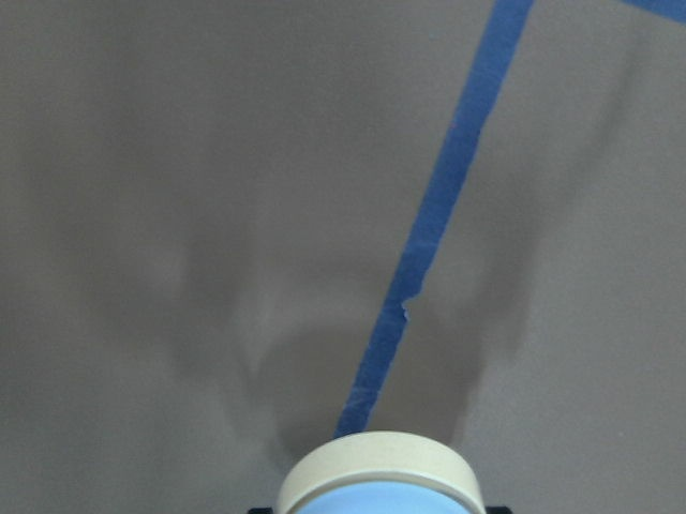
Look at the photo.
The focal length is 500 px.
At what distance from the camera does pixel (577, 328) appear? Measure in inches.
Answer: 6.3 inches
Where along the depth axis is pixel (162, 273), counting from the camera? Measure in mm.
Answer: 159 millimetres
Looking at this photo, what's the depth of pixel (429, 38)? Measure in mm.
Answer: 135 millimetres
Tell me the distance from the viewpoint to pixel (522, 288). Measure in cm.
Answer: 15.7 centimetres
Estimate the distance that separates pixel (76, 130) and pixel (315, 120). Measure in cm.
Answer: 7.1 centimetres
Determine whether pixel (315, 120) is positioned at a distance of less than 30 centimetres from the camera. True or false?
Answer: true
